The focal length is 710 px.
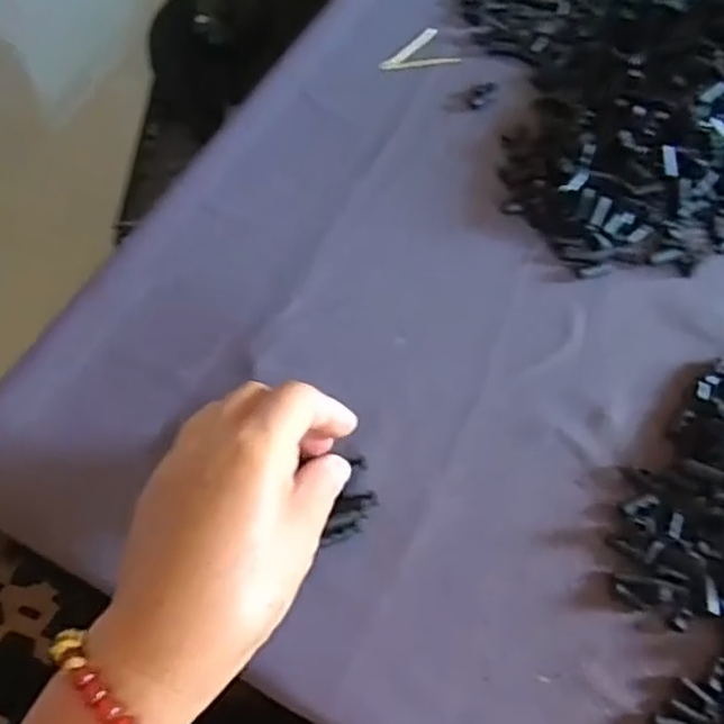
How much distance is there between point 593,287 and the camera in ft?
1.400

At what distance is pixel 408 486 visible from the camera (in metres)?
0.370

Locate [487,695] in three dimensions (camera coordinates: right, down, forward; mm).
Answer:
(56, 150, 319)

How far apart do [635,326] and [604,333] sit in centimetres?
1.8

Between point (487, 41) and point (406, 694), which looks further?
point (487, 41)

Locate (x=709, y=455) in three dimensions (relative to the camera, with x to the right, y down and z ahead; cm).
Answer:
(17.7, 4.8, 36.0)

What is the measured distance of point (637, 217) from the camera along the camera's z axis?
17.22 inches

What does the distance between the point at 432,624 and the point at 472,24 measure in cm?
45.0

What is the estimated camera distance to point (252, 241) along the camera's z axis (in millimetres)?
436

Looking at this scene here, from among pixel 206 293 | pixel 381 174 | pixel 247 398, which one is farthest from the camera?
pixel 381 174

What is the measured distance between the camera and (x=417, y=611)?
1.105 feet

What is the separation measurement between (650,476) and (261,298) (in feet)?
0.779

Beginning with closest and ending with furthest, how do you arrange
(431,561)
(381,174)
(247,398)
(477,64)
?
(247,398)
(431,561)
(381,174)
(477,64)

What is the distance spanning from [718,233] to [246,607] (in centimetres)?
36.4

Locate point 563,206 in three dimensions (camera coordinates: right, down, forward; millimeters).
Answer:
(126, -97, 441)

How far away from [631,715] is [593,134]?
0.333 metres

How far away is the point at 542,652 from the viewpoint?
1.074 feet

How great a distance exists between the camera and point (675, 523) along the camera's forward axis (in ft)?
1.138

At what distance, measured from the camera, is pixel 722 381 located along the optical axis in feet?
1.268

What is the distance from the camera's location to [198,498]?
0.272 meters

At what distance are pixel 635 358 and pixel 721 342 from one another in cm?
4.9

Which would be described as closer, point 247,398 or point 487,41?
point 247,398
